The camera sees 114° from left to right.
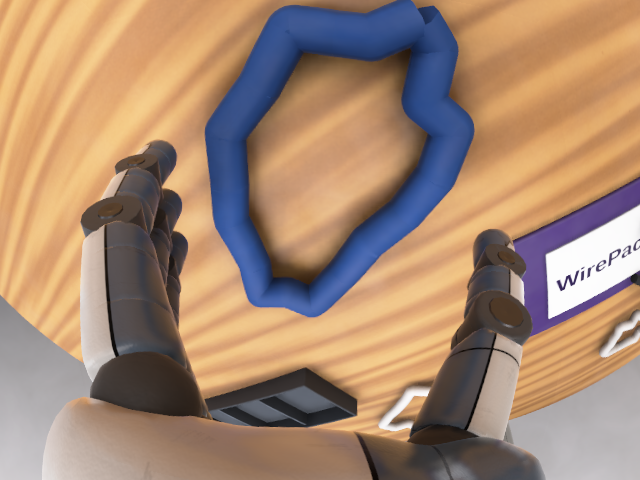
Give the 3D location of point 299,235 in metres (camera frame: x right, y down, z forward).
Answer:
(-0.013, -0.003, 0.203)

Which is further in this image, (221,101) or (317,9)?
(221,101)

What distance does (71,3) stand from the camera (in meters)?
0.11

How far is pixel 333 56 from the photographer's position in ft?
0.42

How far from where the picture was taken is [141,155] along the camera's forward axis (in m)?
0.10

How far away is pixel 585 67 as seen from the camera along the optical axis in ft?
0.40

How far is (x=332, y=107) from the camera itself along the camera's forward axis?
0.506 ft

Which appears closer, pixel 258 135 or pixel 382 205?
pixel 258 135

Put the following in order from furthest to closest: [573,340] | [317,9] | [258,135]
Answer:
[573,340] → [258,135] → [317,9]

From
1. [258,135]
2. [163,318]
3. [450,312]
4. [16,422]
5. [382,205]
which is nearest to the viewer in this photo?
[163,318]

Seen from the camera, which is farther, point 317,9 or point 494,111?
point 494,111

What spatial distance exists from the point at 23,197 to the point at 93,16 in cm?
17.6

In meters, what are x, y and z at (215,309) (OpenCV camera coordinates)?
(-0.086, 0.057, 0.252)

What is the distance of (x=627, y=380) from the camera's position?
106.7 cm

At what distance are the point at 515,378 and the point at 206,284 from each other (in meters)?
0.22

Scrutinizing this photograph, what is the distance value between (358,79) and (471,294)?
112 millimetres

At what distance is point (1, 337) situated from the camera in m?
0.85

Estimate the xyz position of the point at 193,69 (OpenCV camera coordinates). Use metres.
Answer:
(-0.066, -0.090, 0.143)

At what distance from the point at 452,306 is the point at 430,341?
0.153ft

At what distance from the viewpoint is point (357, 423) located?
0.38 metres

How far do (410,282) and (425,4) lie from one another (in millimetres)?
176

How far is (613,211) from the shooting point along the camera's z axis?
16.7cm

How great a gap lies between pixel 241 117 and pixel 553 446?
204.3 cm
